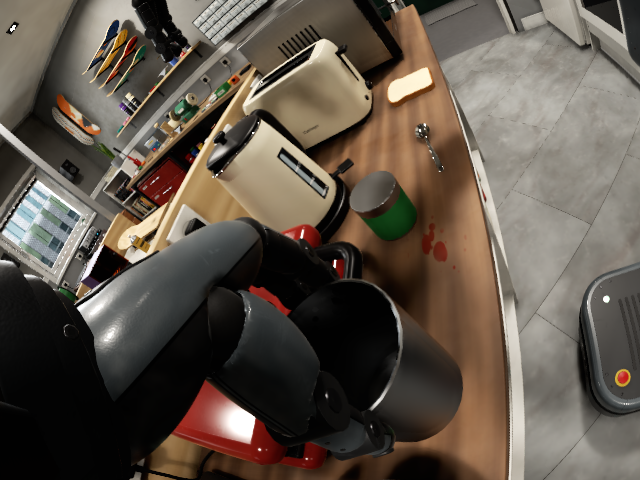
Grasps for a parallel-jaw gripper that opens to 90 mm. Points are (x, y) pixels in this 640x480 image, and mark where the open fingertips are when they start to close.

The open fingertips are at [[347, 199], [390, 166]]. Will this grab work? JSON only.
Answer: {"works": false, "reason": "misses"}

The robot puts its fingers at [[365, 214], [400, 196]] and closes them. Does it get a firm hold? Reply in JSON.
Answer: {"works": false, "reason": "too_narrow"}

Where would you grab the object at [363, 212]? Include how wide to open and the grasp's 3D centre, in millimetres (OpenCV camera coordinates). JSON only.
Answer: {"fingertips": [[357, 223], [406, 184]], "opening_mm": 90, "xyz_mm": [88, -50, 465]}

